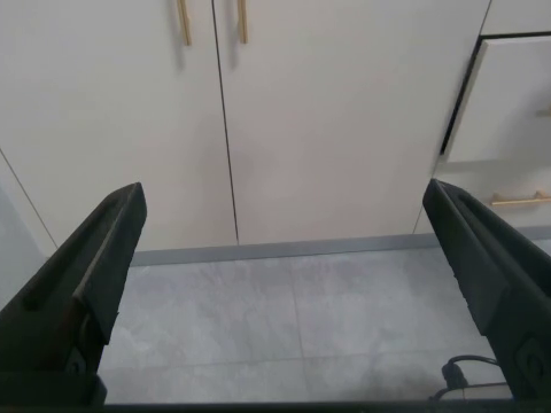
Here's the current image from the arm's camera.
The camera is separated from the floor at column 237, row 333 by 32.8 in.
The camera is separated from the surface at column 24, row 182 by 26.9 in.
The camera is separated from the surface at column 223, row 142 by 27.0 in.
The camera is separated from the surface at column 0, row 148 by 24.8 in.
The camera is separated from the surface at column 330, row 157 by 28.9 in.
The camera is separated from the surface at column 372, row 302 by 35.1 in.
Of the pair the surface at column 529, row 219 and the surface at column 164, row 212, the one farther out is the surface at column 529, row 219.
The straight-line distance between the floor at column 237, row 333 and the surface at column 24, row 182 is 21.1 in.
